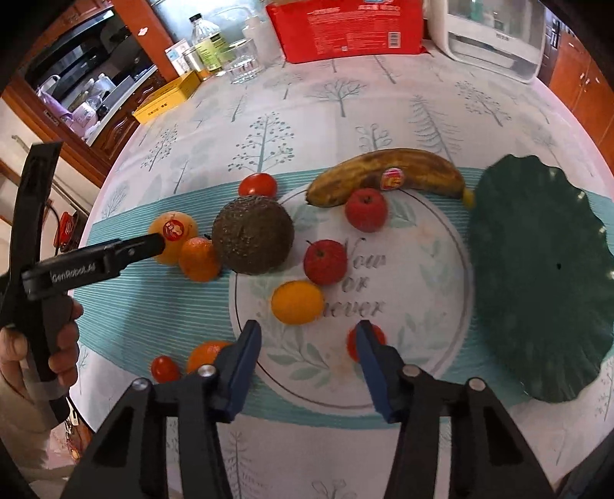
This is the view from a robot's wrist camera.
### Determine the physical width of the yellow fruit at pixel column 297, row 302. I need it in cm.
3.7 cm

### How far does the camera sit from the banana at pixel column 388, row 169 (cm)?
17.2 cm

### Which is more close to camera, the small orange fruit at pixel column 199, row 262 or the yellow fruit at pixel column 297, row 302?
the yellow fruit

